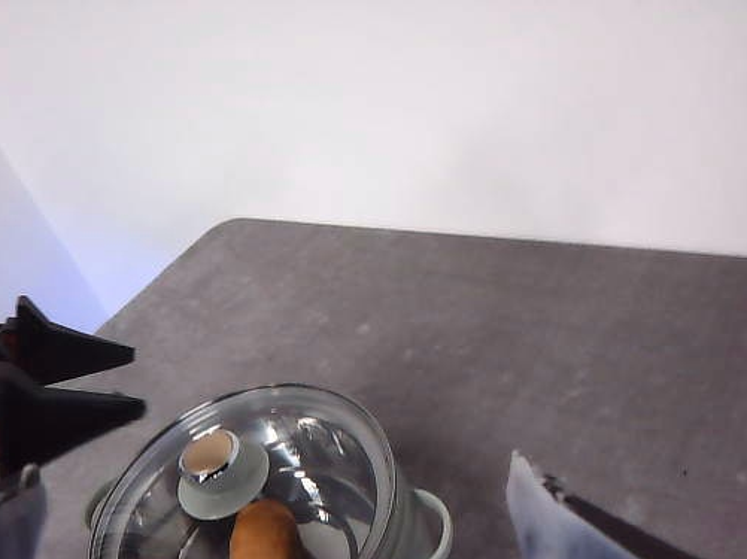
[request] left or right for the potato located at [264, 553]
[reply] left
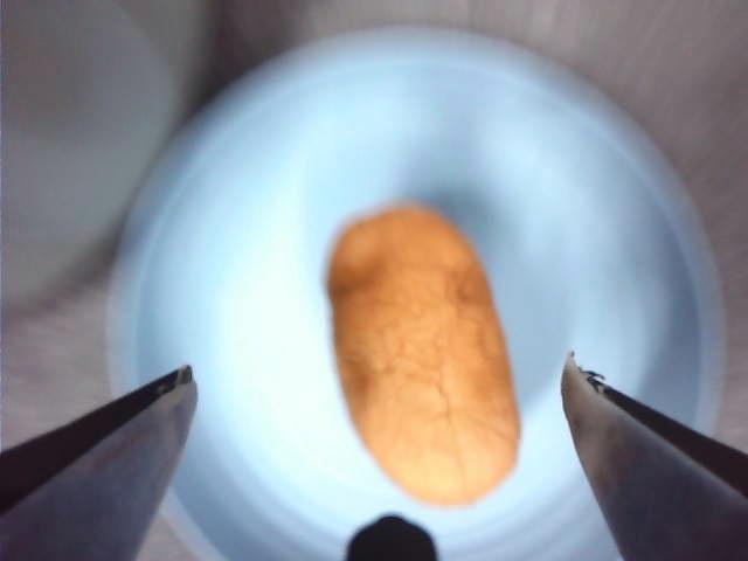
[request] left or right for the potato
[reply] right
